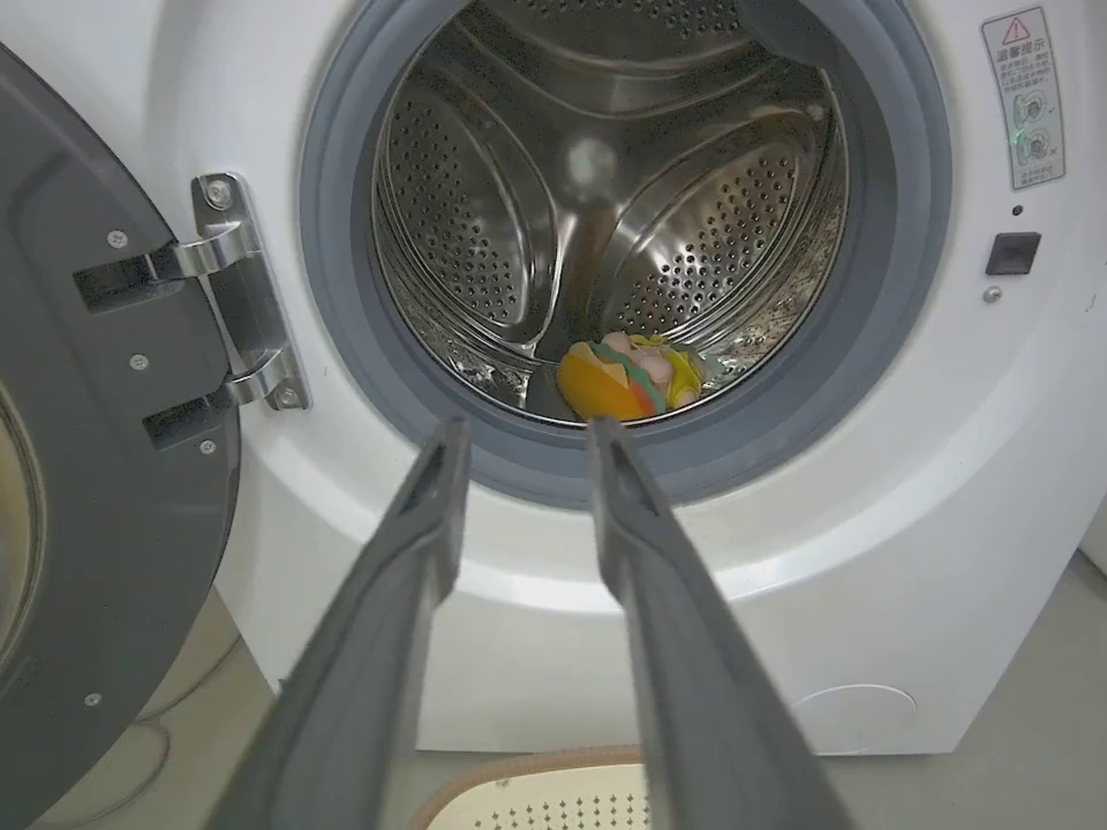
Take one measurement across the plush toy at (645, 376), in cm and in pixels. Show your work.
Physical size: about 16.3 cm
Opposite edges: (557, 376), (705, 376)
Size in pixels = 705 - 557 = 148 px
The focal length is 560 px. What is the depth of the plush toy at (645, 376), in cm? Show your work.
Distance from the camera = focal length * physical size / size in pixels = 560 * 16.3 / 148 = 61.7 cm
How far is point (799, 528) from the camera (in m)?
0.39
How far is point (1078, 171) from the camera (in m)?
0.26
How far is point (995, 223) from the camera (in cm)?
27.7
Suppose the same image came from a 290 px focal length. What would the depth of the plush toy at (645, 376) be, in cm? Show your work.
Distance from the camera = focal length * physical size / size in pixels = 290 * 16.3 / 148 = 31.9 cm
